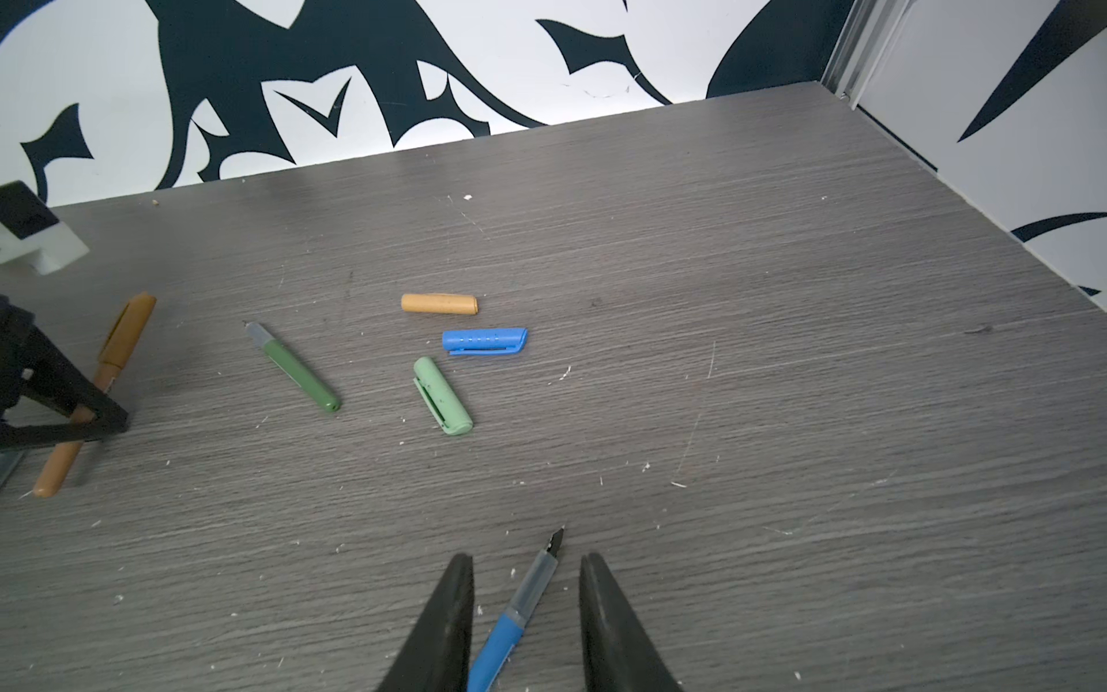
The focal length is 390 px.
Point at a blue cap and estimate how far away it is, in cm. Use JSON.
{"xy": [467, 342], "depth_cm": 26.6}
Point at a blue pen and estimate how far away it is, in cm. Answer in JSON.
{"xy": [505, 635], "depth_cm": 17.0}
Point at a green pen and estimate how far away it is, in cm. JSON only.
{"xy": [278, 354], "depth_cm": 27.7}
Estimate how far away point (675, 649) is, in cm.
16.9
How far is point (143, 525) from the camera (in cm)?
22.8
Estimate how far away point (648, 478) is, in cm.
21.2
